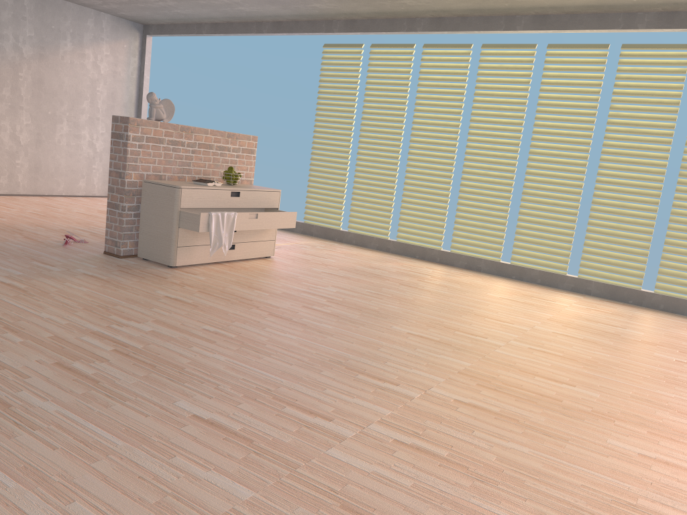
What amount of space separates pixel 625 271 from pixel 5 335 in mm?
4803

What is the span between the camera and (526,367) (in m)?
3.08

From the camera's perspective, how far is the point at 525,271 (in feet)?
18.8

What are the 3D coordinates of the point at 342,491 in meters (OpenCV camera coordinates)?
(0.00, 0.68, 1.72)

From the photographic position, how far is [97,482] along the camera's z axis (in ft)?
5.31

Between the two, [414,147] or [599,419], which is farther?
[414,147]

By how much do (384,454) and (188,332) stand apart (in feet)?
4.54

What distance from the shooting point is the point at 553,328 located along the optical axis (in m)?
3.99

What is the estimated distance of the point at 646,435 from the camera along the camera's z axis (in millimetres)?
2400

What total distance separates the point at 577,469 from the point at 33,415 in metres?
1.83

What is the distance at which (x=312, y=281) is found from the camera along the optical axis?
179 inches

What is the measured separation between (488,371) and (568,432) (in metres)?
0.65

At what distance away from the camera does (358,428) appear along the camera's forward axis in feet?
7.02

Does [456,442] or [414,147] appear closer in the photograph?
[456,442]

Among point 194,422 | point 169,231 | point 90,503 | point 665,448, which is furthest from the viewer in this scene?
point 169,231

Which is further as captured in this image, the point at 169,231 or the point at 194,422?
the point at 169,231

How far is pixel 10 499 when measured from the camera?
1502 mm

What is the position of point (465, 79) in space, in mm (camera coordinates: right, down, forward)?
(1219, -1783, 5956)

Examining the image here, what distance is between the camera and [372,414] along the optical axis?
2.27 meters

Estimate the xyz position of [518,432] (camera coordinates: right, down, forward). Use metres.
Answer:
(0.67, 0.67, 2.28)

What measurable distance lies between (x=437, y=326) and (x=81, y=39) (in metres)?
6.56

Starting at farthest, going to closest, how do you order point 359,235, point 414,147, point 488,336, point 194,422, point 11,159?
point 11,159 → point 359,235 → point 414,147 → point 488,336 → point 194,422

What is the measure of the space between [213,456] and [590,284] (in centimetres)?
447
